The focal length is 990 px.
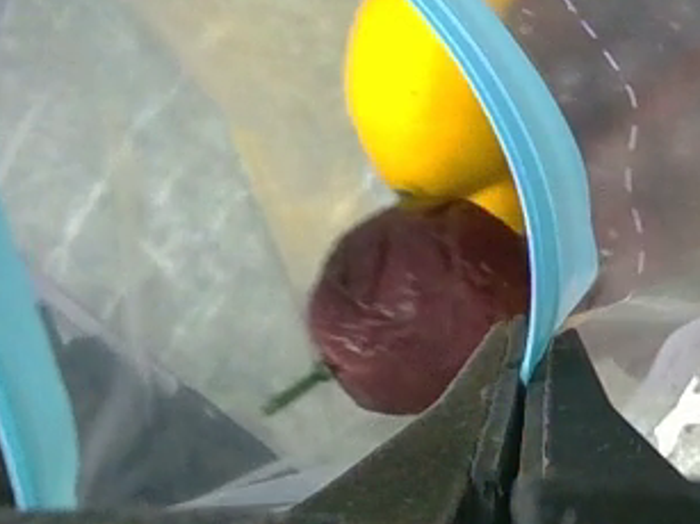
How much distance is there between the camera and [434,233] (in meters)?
0.241

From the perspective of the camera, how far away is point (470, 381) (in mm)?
114

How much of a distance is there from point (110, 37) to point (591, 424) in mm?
551

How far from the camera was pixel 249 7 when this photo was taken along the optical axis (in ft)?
1.745

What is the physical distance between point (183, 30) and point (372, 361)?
0.370 metres

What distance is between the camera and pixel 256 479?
1.715ft

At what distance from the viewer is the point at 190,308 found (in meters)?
0.560

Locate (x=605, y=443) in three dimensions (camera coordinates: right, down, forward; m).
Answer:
(0.024, 0.017, 0.092)

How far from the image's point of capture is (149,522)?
36 mm

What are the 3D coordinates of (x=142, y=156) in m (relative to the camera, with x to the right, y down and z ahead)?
(-0.111, -0.059, 0.586)

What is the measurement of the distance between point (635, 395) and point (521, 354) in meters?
0.260

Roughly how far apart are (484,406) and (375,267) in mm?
136

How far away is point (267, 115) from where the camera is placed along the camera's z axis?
52.2 cm

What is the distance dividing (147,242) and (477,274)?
1.224 ft

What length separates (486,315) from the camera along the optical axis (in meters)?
0.238

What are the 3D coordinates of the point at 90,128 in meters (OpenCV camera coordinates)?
(-0.145, -0.078, 0.617)

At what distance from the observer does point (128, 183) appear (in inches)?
23.37

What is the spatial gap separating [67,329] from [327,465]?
0.209 meters
